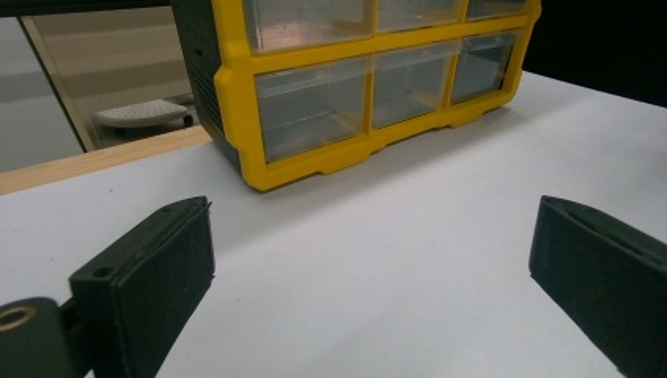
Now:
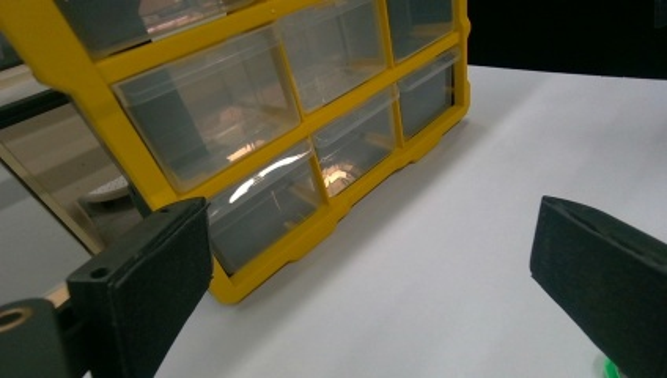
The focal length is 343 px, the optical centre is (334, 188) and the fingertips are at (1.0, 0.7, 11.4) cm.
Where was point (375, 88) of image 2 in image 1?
[442, 36]
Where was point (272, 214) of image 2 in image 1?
[312, 131]
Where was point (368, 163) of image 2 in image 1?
[412, 112]
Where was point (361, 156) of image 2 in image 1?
[402, 109]
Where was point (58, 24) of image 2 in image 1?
out of view
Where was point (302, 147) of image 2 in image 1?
[365, 60]
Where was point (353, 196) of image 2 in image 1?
[391, 134]
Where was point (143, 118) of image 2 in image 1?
out of view
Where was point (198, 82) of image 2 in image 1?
out of view
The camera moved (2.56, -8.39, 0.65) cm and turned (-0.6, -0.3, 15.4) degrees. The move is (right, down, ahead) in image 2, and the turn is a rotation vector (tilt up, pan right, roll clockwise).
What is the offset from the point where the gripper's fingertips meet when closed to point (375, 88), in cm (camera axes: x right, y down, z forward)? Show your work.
Same point in image 1: (442, 36)
Lens distortion: small
Without the rotation = (442, 36) rotated by (0.6, 0.3, -15.4) degrees = (399, 8)
Disparity in y = 8 - 88 = -80 px
Pixels from centre = 8 - 188 = -180 px
Depth = (focal length · move down - pixels from centre · move ahead) / disparity = (343 · (-8.39) - (-180) · 0.65) / (-80) = (-2877.77 - (-117)) / (-80) = -2760.77 / (-80) = 34.5 cm
Right of the camera = (x - centre x) · depth / focal length = (375 - 334) · 34.5 / 343 = 4.1 cm
Down from the camera = (y - centre y) · depth / focal length = (88 - 188) · 34.5 / 343 = -10.1 cm
Offset = (right, down, depth) - fingertips = (4.1, -10.1, 34.5) - (1.0, 0.7, 11.4) = (3.1, -10.8, 23.1) cm
Would closing now pinch that exact spot? no
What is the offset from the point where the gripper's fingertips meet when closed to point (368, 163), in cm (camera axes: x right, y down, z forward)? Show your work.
Same point in image 1: (412, 112)
Lens distortion: small
Without the rotation = (412, 112) rotated by (0.6, 0.3, -15.4) degrees = (391, 90)
Disparity in y = 90 - 163 = -73 px
Pixels from centre = 90 - 188 = -98 px
Depth = (focal length · move down - pixels from centre · move ahead) / disparity = (343 · (-8.39) - (-98) · 0.65) / (-73) = (-2877.77 - (-63.7)) / (-73) = -2814.07 / (-73) = 38.5 cm
Right of the camera = (x - centre x) · depth / focal length = (368 - 334) · 38.5 / 343 = 3.8 cm
Down from the camera = (y - centre y) · depth / focal length = (163 - 188) · 38.5 / 343 = -2.8 cm
Offset = (right, down, depth) - fingertips = (3.8, -2.8, 38.5) - (1.0, 0.7, 11.4) = (2.8, -3.5, 27.1) cm
Would closing now pinch that exact spot? no
